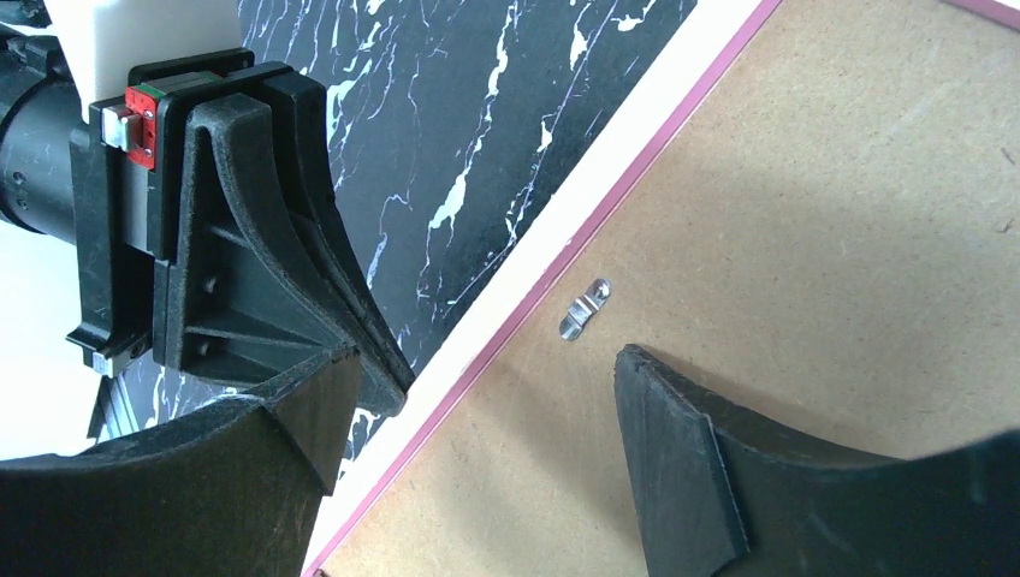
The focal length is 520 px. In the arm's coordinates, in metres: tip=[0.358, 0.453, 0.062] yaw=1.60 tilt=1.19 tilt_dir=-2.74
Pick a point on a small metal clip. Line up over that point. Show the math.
Small metal clip: pixel (589, 303)
Spot straight below the gripper: (549, 358)
Offset right in the picture ~ 0.017 m
Offset up in the picture ~ 0.016 m
Picture right, in the arm's axes = (cos(yaw), sin(yaw)) = (cos(1.60), sin(1.60)) = (-0.029, 1.000)
Picture up, in the arm's axes = (-sin(yaw), cos(yaw)) = (-1.000, -0.029)
Move = offset right * picture right + offset up * picture up = 0.017 * (-0.029, 1.000) + 0.016 * (-1.000, -0.029) = (-0.016, 0.017) m
New position = tip + move = (0.358, 0.453) + (-0.016, 0.017) = (0.342, 0.470) m
Length of the move = sqrt((-0.016)**2 + 0.017**2) = 0.023 m
Lined up before the move (within 0.02 m)? 0.023 >= 0.02, so no
